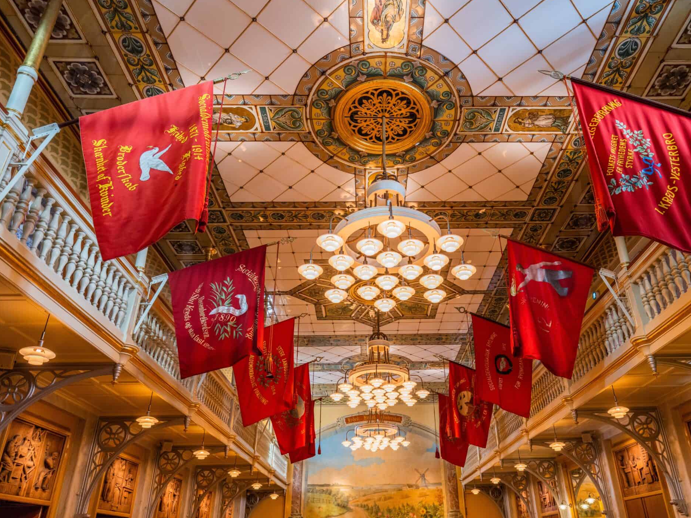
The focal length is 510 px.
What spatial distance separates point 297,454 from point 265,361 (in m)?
4.40

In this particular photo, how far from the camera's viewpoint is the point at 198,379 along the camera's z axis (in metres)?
8.69

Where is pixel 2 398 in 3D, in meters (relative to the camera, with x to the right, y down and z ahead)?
(-3.85, 1.59, 5.94)

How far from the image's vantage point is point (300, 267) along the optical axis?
24.2 ft

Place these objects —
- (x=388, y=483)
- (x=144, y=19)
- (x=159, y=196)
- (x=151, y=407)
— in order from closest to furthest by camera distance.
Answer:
1. (x=159, y=196)
2. (x=144, y=19)
3. (x=151, y=407)
4. (x=388, y=483)

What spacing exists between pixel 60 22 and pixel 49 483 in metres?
6.22

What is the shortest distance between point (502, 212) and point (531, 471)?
741cm

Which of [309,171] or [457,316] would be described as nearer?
[309,171]

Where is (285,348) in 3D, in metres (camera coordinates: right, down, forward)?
(-1.03, 1.56, 8.79)

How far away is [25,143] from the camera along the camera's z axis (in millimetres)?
4469

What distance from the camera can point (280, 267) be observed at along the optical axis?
37.3 feet

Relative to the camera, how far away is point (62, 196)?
506cm

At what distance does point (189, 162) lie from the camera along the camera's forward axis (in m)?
4.66

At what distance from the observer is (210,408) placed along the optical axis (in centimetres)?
987

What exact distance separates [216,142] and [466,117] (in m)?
3.70

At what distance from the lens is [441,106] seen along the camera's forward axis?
24.0 feet

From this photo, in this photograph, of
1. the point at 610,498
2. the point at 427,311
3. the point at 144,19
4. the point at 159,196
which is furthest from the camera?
the point at 427,311

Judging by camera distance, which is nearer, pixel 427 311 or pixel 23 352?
pixel 23 352

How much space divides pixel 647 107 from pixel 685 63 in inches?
101

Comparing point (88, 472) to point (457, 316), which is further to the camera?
point (457, 316)

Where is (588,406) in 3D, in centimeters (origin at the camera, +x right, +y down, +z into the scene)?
(404, 245, 802)

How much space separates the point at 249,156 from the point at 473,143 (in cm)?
350

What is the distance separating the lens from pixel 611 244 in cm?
976
